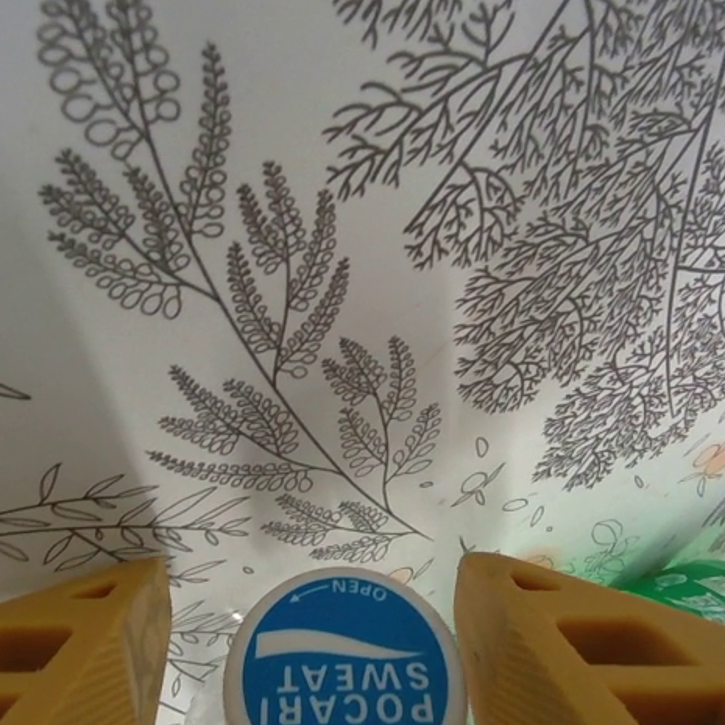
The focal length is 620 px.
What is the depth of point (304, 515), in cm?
10.2
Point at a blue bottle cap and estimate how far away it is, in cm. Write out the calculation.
Pixel: (343, 649)
Endpoints: (231, 649), (456, 649)
Size in pixels = 456 - 231 = 225 px
Real size ≈ 2.8 cm
Distance from the camera = focal length * real size / size in pixels = 620 * 2.8 / 225 = 7.7 cm
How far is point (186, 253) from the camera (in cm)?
6.3
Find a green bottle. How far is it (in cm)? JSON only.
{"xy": [721, 591], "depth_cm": 18.4}
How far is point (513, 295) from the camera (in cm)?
8.7
